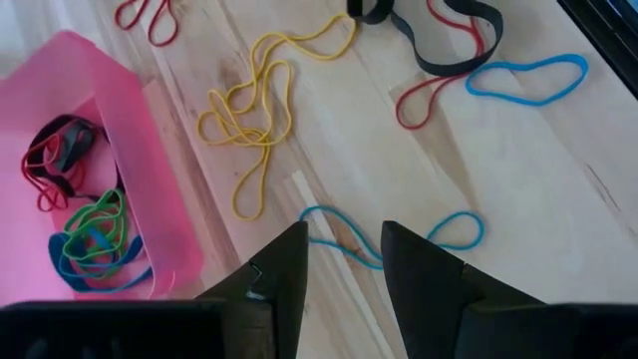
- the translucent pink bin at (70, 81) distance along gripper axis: 10 inches
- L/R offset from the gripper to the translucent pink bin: Left by 11 inches
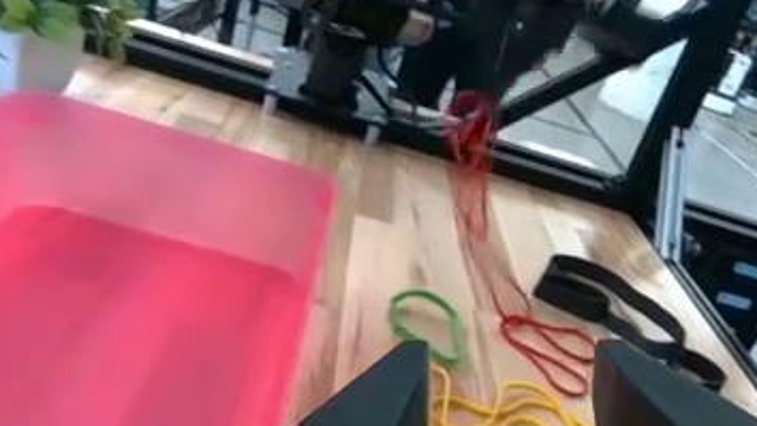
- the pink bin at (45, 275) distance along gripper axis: 9 inches
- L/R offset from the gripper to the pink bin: Left by 9 inches
